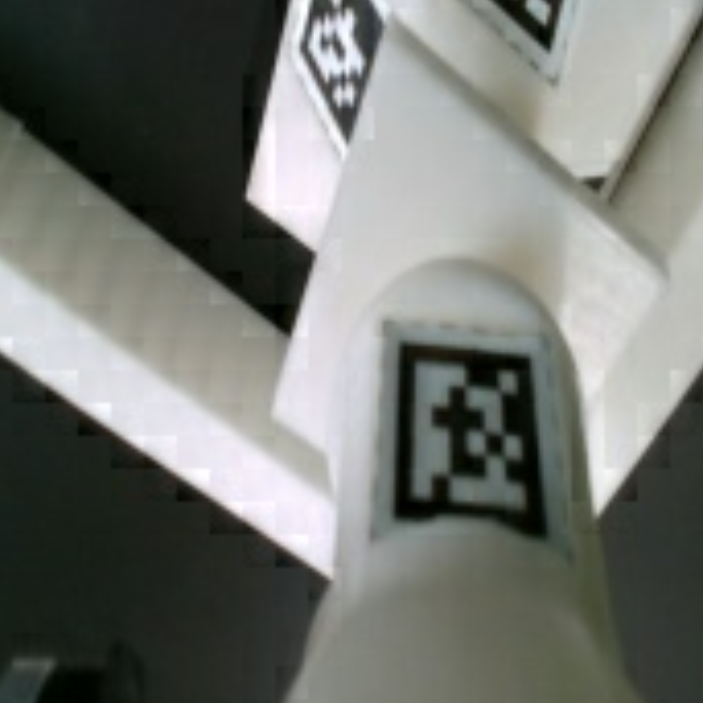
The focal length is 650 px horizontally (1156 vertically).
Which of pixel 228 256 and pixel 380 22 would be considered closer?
pixel 380 22

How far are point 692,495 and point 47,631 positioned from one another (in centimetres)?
26.5

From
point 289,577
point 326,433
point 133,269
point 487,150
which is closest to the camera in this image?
point 487,150

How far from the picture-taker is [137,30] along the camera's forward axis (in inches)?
7.01

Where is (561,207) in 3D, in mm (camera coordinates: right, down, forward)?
(36, -14, 110)

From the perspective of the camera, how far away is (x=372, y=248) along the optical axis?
11.9 cm

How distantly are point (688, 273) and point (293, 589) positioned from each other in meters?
0.167

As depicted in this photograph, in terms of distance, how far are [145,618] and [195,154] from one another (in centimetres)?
13.9

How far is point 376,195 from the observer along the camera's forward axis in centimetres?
11.5

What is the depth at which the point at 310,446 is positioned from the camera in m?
0.198

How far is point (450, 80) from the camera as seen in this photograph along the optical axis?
107 millimetres

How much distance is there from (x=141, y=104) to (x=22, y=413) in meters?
0.097

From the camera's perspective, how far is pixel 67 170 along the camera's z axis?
19.8 cm

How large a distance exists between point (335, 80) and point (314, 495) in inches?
2.82

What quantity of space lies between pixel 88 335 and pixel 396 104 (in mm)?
112

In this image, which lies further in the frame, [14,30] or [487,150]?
[14,30]

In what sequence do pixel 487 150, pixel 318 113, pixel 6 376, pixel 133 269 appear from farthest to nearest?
1. pixel 6 376
2. pixel 133 269
3. pixel 318 113
4. pixel 487 150

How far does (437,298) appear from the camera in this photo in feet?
0.350

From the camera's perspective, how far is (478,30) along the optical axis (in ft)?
0.475

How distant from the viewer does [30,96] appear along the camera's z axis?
0.191 meters

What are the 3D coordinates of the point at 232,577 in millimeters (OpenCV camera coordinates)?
(-48, 51, 264)

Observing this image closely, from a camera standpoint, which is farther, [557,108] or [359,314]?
[557,108]

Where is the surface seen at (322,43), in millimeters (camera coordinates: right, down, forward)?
(-7, -42, 159)
